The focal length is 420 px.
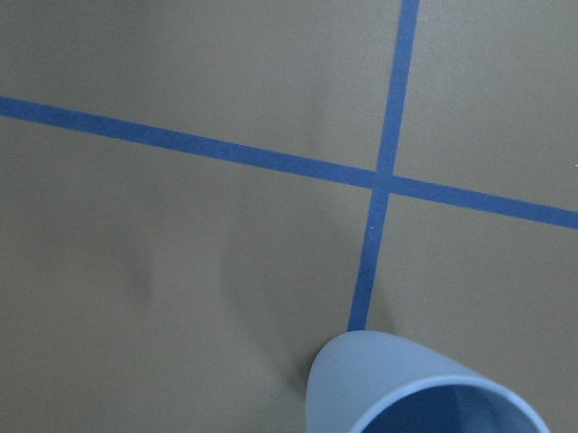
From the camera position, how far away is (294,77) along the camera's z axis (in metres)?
0.23

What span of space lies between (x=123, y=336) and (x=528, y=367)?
228 millimetres

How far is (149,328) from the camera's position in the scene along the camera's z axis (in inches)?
8.71

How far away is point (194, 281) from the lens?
22.4 centimetres

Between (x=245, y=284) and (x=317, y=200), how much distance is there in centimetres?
6.0

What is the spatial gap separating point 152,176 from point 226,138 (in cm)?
4.4

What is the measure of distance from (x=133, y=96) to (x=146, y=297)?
106mm

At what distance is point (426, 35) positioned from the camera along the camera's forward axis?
237mm

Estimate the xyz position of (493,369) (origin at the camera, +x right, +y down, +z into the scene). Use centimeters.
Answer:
(11.7, 8.6, 24.0)

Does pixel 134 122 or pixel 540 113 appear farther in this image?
pixel 540 113

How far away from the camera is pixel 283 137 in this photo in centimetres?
22.9

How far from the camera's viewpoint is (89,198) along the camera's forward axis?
0.22 metres

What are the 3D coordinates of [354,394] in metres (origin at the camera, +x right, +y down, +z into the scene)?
(0.024, 0.064, 0.153)

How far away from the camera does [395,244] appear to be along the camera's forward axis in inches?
9.25

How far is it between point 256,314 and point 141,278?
0.208 ft

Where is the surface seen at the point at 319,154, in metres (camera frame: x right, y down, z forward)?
(0.016, -0.035, 0.231)

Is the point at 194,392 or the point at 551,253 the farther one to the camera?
the point at 551,253

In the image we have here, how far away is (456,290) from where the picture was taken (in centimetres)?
23.8

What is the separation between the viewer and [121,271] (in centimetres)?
22.0

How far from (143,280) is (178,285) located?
18mm
